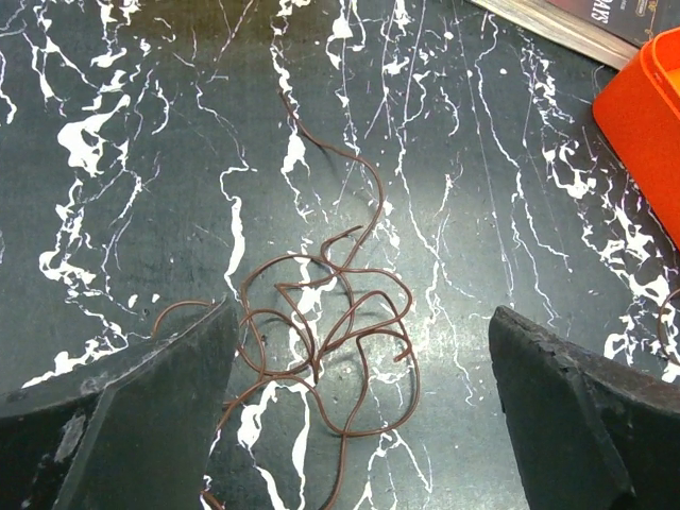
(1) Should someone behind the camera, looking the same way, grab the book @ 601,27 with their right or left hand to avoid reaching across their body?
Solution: Right.
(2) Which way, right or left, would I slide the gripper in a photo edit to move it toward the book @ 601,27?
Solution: Right.
